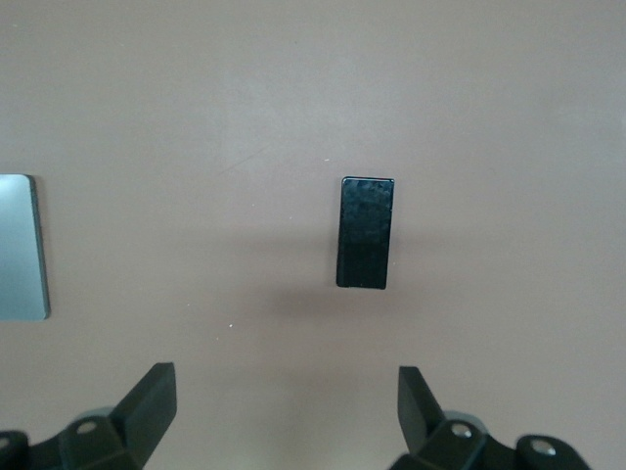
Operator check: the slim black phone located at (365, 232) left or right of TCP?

Right.

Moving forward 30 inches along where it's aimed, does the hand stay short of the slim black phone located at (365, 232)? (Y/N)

N.

